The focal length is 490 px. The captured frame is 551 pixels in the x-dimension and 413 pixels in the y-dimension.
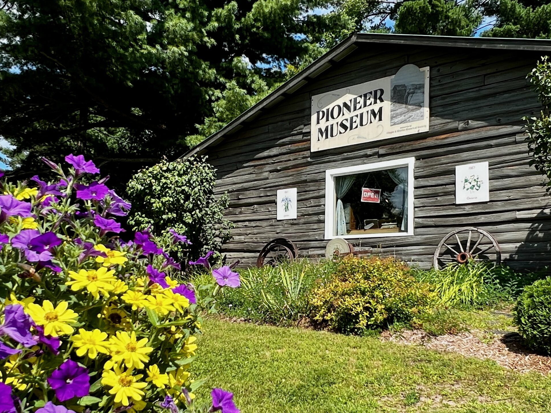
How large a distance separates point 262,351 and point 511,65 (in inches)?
252

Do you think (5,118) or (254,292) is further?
(5,118)

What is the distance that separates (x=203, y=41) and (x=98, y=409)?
1711 centimetres

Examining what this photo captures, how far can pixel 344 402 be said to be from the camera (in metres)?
3.54

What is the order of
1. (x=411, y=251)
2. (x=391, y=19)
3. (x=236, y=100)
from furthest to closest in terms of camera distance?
1. (x=391, y=19)
2. (x=236, y=100)
3. (x=411, y=251)

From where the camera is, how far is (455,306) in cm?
667

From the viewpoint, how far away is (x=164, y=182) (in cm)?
1078

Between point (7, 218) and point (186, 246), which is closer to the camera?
point (7, 218)

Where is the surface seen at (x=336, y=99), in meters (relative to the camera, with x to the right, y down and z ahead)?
(1.30, -2.27, 10.38)

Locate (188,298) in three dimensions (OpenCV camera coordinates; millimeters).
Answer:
(-297, 313, 1671)

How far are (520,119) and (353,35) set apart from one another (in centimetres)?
366

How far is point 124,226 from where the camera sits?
50.9ft

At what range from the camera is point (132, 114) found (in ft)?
61.6

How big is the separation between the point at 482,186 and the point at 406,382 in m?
5.27

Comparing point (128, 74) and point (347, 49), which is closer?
point (347, 49)

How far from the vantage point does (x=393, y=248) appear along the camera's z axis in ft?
30.2

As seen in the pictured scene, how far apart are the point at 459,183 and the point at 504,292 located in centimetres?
214

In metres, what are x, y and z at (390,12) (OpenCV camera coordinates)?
(5.63, -9.48, 23.92)

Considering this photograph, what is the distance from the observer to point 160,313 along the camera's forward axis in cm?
145

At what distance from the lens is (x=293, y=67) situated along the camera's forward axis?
18684 mm

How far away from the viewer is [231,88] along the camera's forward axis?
664 inches

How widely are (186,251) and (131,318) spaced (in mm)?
9811

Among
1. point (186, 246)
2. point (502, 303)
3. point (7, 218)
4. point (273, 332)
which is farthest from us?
point (186, 246)
